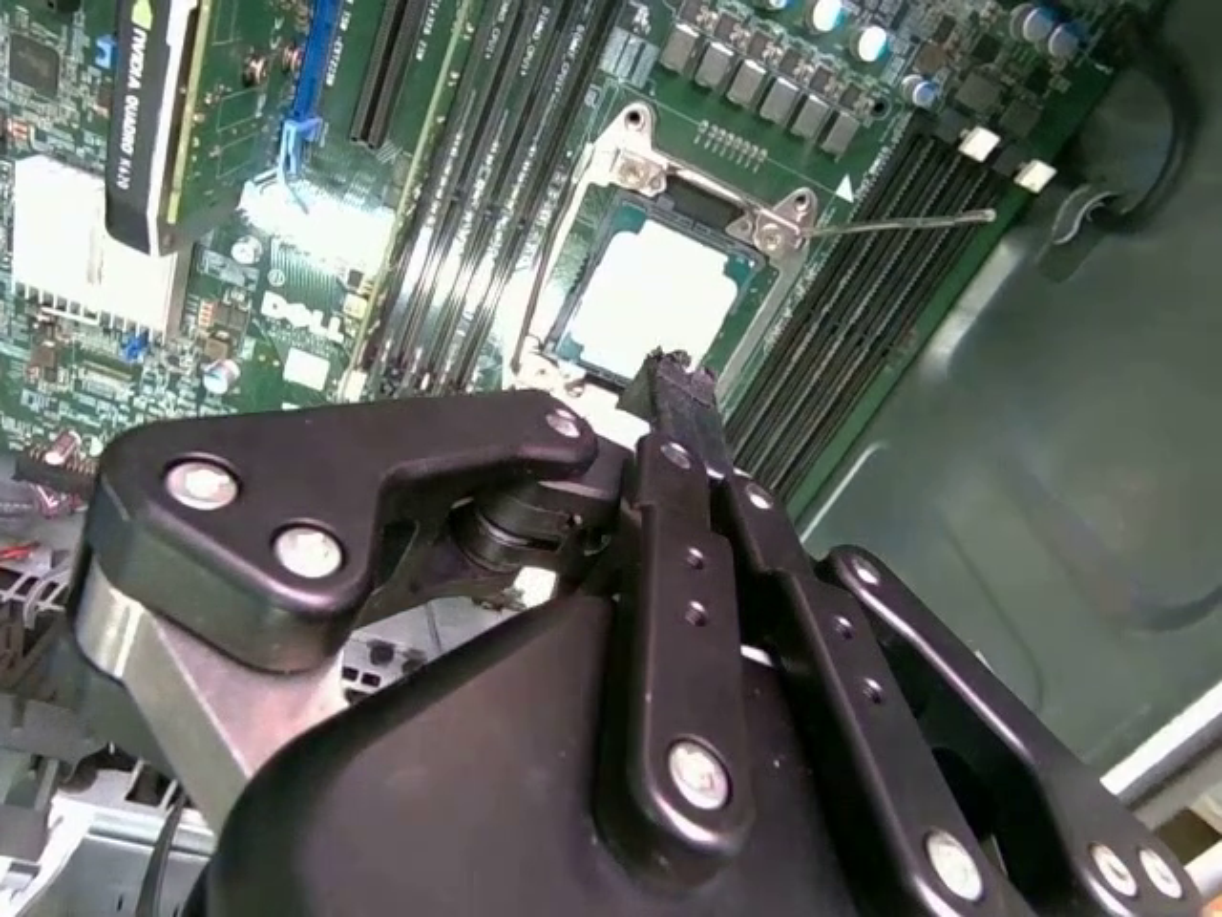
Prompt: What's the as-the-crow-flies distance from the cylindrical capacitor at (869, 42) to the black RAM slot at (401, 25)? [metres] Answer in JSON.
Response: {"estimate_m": 0.123}

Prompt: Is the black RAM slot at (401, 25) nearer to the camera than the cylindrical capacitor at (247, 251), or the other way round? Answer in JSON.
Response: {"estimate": "black RAM slot"}

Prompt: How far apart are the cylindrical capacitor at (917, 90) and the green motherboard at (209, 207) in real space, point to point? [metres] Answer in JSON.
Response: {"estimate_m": 0.184}

